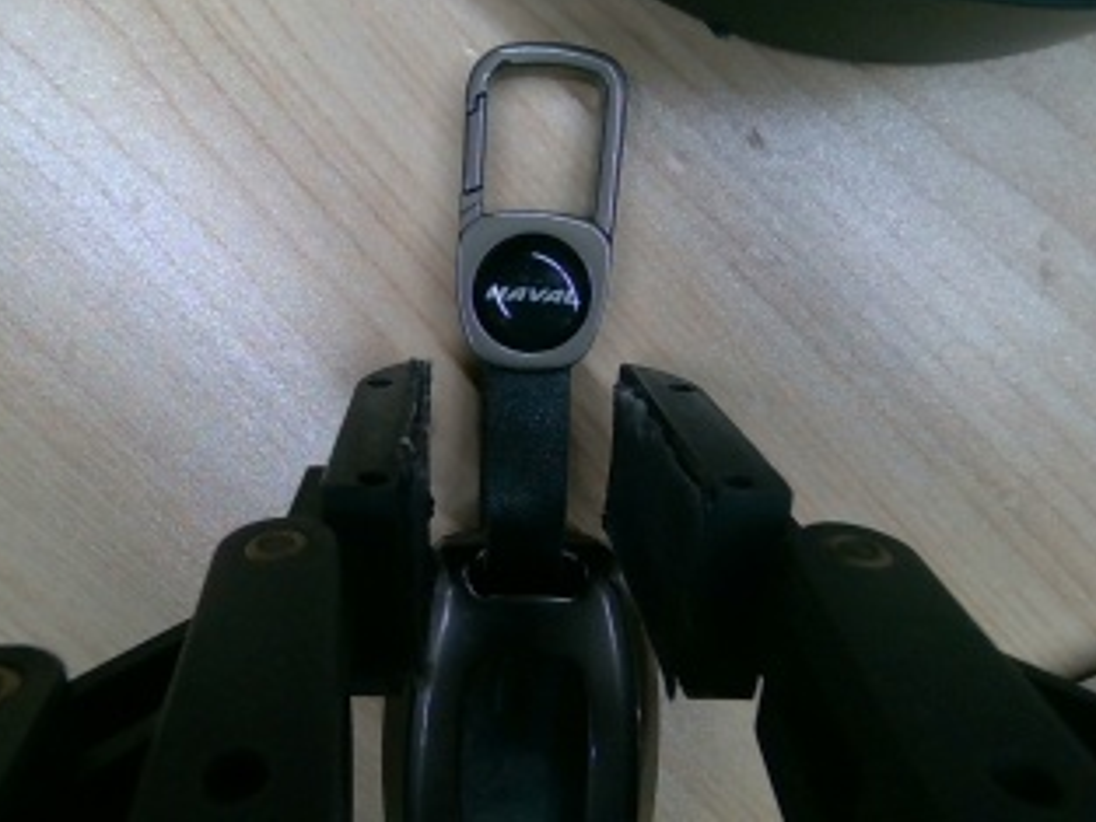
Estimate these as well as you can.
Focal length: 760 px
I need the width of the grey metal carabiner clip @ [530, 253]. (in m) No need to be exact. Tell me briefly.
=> Just about 0.02 metres.
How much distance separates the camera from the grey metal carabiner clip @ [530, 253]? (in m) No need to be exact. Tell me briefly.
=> Roughly 0.09 metres from the viewpoint.
